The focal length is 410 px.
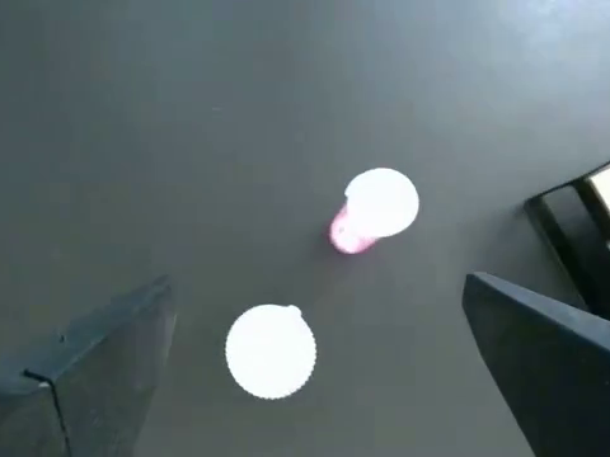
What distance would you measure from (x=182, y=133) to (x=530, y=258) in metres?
0.204

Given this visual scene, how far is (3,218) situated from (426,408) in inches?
9.27

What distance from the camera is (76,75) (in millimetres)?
228

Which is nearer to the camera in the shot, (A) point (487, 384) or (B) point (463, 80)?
(A) point (487, 384)

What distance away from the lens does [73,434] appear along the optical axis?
0.064 meters

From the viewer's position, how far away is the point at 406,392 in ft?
0.691

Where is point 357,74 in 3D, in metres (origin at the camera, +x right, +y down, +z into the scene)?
(0.031, -0.091, 0.247)

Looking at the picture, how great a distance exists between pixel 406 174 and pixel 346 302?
0.080 m

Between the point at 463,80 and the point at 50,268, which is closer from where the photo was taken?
the point at 50,268

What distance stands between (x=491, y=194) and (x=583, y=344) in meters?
0.182

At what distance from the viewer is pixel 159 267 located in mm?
211

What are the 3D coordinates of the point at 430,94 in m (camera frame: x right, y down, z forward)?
(0.074, -0.079, 0.249)

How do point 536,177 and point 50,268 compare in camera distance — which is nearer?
point 50,268

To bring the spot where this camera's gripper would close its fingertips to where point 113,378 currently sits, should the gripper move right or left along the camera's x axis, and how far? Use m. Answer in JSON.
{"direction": "left", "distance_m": 0.042}

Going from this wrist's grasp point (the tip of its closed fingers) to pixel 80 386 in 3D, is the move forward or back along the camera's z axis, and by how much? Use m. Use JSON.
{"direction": "back", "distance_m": 0.044}

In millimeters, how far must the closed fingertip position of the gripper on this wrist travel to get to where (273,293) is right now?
108

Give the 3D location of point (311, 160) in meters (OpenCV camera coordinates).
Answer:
(0.004, -0.038, 0.232)

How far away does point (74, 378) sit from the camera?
0.064m

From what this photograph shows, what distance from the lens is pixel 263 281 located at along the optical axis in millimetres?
215

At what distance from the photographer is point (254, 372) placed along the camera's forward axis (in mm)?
141

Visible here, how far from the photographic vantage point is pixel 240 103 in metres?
0.235

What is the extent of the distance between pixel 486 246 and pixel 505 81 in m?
0.105

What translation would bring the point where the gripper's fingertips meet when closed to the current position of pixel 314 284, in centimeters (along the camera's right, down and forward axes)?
(-0.2, 1.1, 10.8)

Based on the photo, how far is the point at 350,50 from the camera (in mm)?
250
